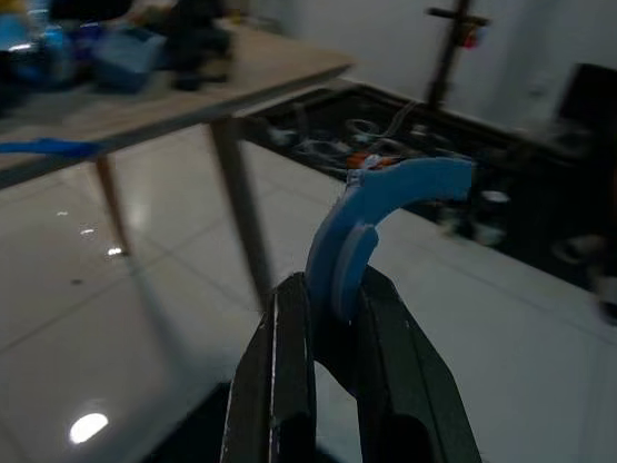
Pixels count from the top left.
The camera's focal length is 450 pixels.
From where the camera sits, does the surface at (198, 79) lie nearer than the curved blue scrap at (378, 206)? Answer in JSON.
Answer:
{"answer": false}
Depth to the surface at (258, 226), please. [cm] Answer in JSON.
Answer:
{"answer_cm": 73.0}
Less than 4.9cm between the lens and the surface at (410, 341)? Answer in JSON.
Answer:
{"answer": false}
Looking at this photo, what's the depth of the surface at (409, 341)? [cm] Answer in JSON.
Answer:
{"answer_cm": 7.8}
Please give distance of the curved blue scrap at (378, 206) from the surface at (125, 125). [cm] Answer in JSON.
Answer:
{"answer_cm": 33.2}
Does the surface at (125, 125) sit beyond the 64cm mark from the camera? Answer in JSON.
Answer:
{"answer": false}
